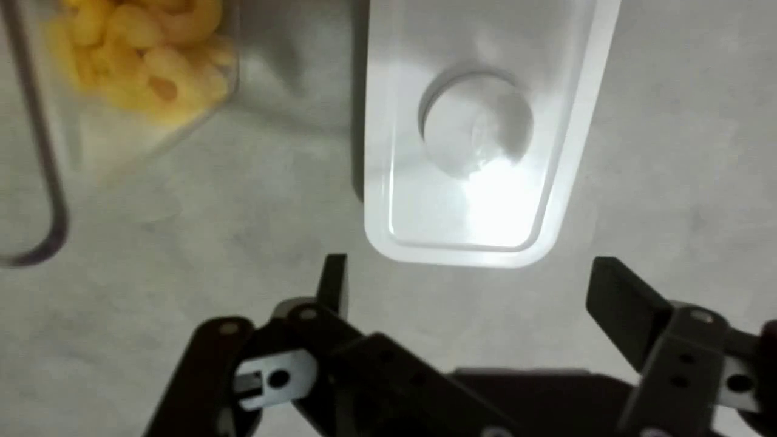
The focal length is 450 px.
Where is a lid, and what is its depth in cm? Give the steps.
Pixel: (425, 209)
Endpoints: (365, 128), (587, 135)
Apparent size = √((587 − 365)² + (135 − 128)²) = 222 px
Actual size ≈ 12.3 cm
Depth = focal length × actual size / apparent size = 450 × 12.3 / 222 = 24.9 cm
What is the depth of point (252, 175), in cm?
27.1
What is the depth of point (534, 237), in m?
0.28
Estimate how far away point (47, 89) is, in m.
0.25
